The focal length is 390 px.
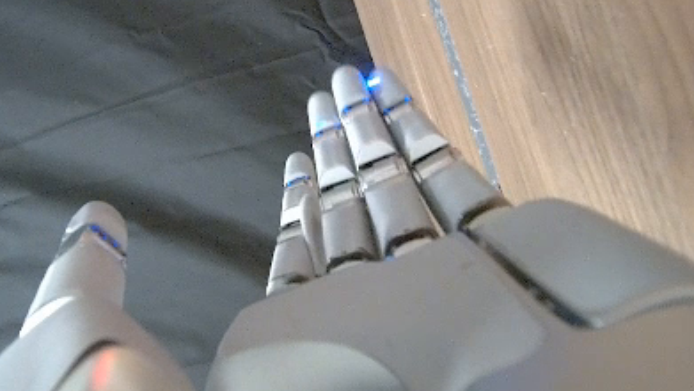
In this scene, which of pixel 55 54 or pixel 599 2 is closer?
pixel 599 2

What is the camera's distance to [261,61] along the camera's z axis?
588mm

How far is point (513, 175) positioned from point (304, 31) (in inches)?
16.30

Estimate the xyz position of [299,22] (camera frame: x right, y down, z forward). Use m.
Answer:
(-0.076, -0.247, 0.590)

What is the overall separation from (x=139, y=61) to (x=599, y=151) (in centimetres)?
60.3

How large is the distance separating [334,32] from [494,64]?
379 mm

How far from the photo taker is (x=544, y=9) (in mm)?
206

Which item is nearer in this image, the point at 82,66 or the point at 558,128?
the point at 558,128

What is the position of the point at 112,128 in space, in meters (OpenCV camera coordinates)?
(-0.372, -0.097, 0.573)

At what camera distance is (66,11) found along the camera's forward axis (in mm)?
559

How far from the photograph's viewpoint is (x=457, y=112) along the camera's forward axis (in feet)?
1.124

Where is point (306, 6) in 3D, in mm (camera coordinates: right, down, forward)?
(-65, -269, 590)

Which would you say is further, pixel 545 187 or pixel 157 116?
pixel 157 116

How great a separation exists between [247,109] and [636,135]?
50.2 centimetres

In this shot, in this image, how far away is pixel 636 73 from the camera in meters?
0.170

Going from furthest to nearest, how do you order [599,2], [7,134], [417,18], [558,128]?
[7,134] > [417,18] > [558,128] > [599,2]

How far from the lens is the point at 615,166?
0.200 metres

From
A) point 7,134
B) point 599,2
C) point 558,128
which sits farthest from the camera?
point 7,134

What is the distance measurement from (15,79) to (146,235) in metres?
0.319

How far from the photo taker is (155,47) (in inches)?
22.55

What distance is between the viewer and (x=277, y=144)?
597 mm

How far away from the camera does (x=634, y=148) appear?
0.606 feet

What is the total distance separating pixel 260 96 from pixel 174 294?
0.311 meters
